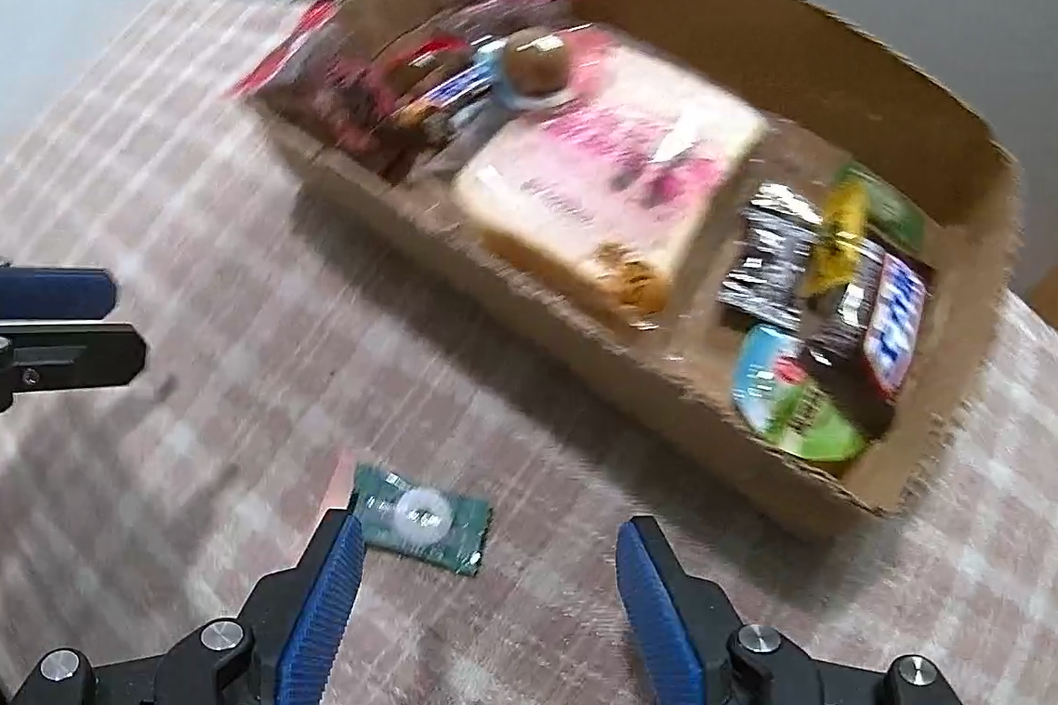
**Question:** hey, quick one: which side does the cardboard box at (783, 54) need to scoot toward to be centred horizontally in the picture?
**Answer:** left

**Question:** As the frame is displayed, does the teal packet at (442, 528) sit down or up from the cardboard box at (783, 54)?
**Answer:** down

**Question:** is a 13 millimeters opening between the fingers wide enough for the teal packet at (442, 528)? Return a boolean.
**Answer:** false

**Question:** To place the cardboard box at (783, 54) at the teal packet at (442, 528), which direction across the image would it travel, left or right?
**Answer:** left

